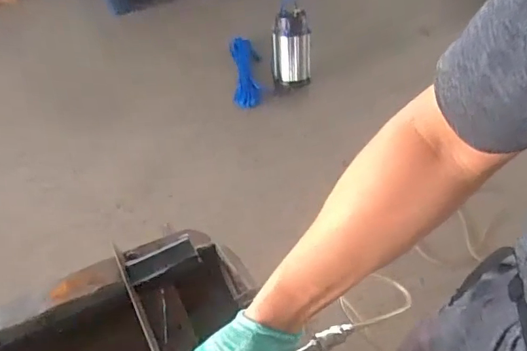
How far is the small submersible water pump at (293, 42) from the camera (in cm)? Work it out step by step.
Endpoints: (292, 5), (290, 90)
True size ≈ 32.3 cm
Size in pixels = √((292 − 290)² + (90 − 5)²) = 85 px
Focal length ≈ 470 px
Depth = focal length × true size ÷ size in pixels = 470 × 32.3 ÷ 85 = 178.6 cm
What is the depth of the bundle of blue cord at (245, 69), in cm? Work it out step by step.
Endpoints: (242, 37), (249, 109)
True size ≈ 29.3 cm
Size in pixels = √((249 − 242)² + (109 − 37)²) = 72 px
Depth = focal length × true size ÷ size in pixels = 470 × 29.3 ÷ 72 = 191.3 cm
